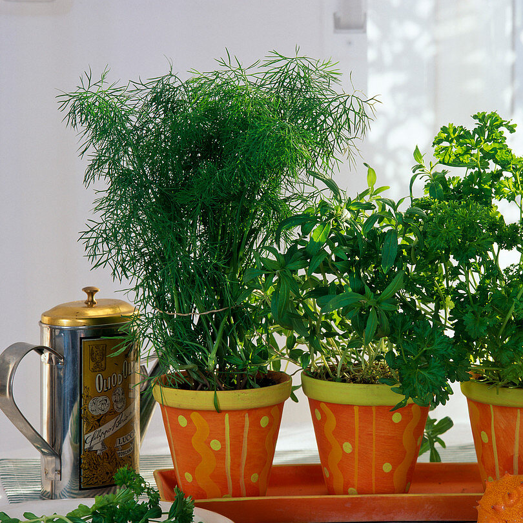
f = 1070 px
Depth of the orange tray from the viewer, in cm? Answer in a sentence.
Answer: The orange tray appears at a camera distance of 96.0 cm.
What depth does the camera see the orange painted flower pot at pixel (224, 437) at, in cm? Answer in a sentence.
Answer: The depth of the orange painted flower pot at pixel (224, 437) is 94.8 cm.
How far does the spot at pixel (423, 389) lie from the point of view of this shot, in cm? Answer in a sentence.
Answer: By my estimate, the spot at pixel (423, 389) is 86.5 cm from the camera.
